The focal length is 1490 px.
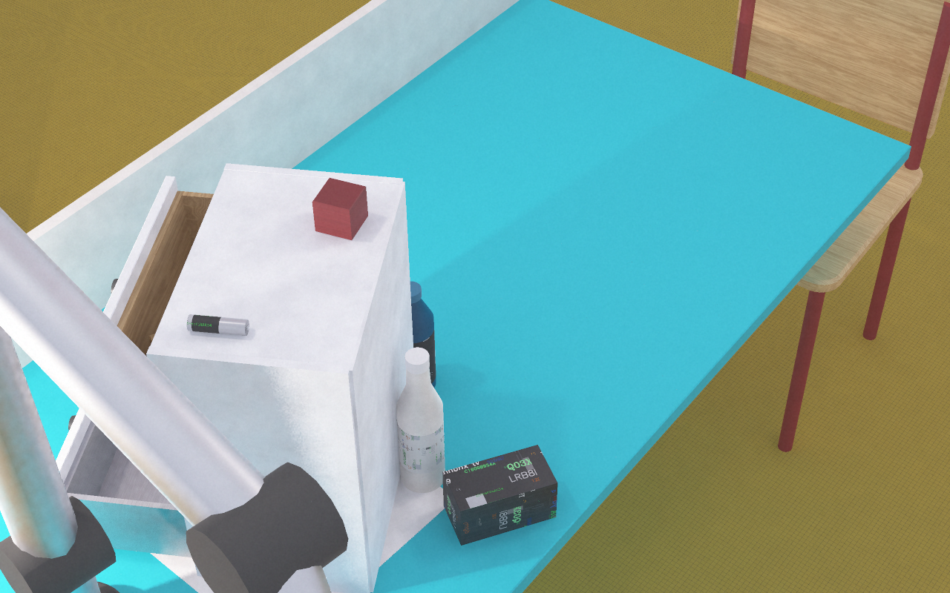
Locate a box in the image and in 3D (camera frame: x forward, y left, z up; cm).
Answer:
[499,494], at (188.4, -3.1, -25.1)

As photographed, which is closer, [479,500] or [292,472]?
[292,472]

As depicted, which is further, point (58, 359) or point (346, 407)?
point (346, 407)

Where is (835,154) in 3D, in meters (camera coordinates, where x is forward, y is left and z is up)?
(2.492, -0.602, 0.238)

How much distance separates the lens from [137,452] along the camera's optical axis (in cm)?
126.9

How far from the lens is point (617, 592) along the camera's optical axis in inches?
105.94

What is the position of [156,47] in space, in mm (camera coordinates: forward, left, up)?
(3949, 842, 659)

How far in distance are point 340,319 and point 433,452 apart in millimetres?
349

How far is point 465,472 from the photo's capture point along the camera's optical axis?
6.267 feet

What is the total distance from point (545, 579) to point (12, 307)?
159.7 centimetres

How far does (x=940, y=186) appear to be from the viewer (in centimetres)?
351.1

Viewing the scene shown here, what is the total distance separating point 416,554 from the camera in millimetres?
1907

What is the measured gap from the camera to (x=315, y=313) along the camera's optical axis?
64.93 inches

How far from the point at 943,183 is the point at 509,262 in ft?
5.32

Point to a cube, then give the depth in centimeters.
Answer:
(340, 208), 170.6 centimeters

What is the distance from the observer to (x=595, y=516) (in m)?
2.82

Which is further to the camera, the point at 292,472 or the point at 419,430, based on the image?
the point at 419,430

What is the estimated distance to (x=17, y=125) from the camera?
12.165 feet

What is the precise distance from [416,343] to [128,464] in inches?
16.47
